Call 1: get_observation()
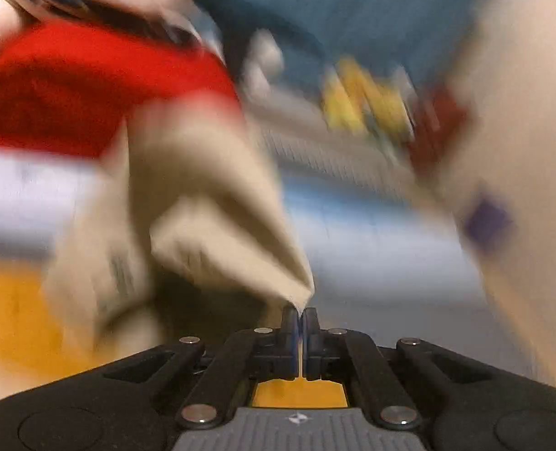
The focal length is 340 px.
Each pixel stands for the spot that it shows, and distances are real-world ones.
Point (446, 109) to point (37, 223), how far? 1426 mm
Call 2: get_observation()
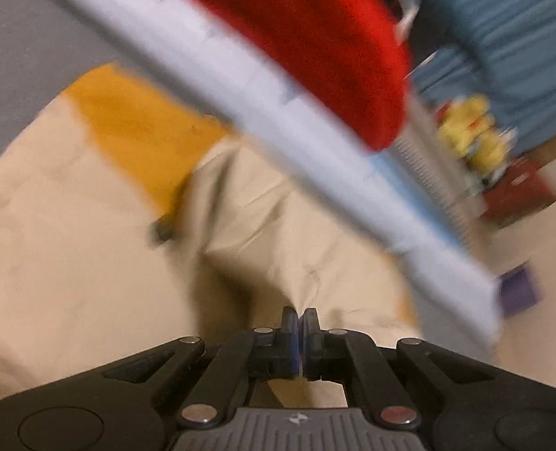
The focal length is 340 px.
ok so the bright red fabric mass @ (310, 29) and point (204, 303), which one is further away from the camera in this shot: the bright red fabric mass @ (310, 29)
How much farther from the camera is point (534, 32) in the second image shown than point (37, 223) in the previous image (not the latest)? 877 mm
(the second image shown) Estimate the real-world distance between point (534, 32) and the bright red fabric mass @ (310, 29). 1718 mm
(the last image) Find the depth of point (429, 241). 789 mm
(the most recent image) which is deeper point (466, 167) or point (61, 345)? point (466, 167)
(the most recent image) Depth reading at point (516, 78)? 1474 mm
